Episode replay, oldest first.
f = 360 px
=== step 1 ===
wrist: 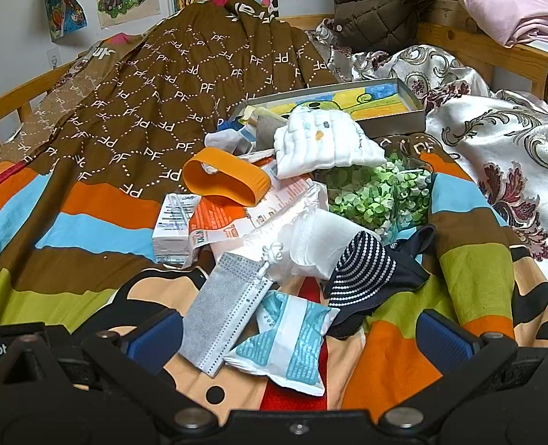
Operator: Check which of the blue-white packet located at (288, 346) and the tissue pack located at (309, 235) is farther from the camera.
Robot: The tissue pack.
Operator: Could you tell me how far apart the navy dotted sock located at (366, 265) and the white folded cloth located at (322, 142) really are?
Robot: 162 mm.
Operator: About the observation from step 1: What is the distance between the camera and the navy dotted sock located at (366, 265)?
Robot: 316 mm.
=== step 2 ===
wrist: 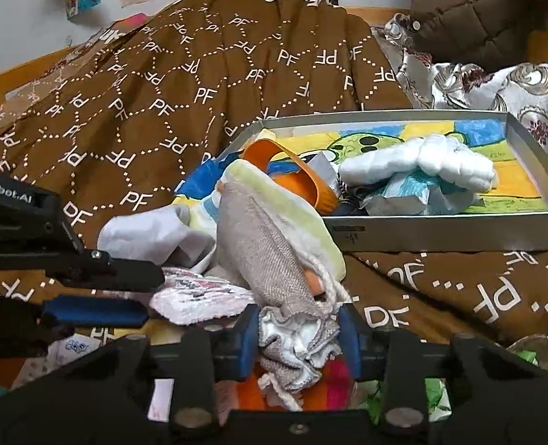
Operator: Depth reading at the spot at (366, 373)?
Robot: 92 mm.
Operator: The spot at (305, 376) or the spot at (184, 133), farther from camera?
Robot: The spot at (184, 133).
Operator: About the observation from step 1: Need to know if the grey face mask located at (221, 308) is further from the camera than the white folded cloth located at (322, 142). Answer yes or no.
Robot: No.
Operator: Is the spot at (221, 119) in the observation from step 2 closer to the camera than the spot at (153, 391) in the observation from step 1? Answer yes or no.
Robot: No.
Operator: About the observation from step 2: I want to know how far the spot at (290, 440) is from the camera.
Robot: 52 mm.
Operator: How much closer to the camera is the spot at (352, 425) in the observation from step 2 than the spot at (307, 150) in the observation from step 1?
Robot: 350 mm.
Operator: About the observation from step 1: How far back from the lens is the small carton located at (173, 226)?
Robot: 383 mm.
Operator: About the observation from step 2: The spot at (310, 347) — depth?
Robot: 134 mm.
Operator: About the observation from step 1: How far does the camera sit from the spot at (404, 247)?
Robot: 340 mm.
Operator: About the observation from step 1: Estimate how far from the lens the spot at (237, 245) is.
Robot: 369 mm.
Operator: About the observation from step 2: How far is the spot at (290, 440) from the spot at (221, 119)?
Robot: 430 mm.
